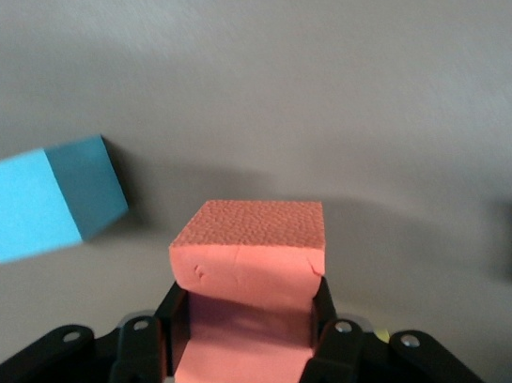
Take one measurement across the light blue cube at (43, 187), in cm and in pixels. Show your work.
Real span: about 5.9 cm
Edge pixels: (32, 151), (62, 246)
Apparent span = sqrt((62 - 32)^2 + (246 - 151)^2) = 100 px
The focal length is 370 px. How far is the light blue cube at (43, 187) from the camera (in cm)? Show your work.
Distance from the camera = focal length * real span / apparent span = 370 * 5.9 / 100 = 21.8 cm
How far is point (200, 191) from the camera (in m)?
0.267
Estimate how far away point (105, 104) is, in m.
0.260
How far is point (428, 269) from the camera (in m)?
0.264
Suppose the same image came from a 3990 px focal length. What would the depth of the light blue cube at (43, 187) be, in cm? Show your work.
Distance from the camera = focal length * real span / apparent span = 3990 * 5.9 / 100 = 235.4 cm
